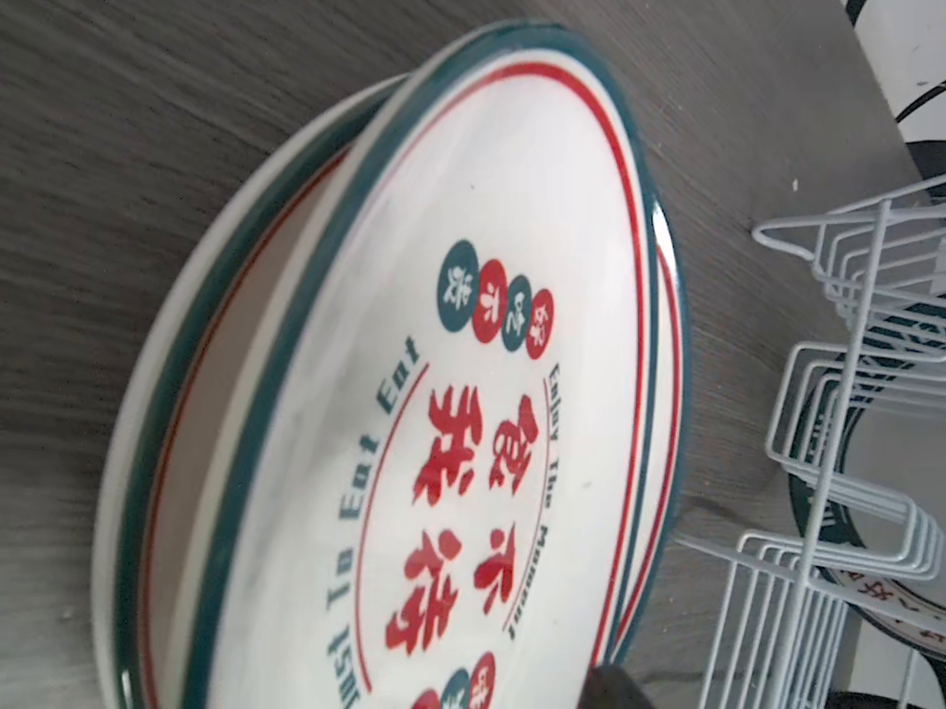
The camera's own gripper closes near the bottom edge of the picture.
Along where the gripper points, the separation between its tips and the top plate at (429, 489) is 62 mm.
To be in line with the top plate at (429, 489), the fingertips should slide 9 mm right.
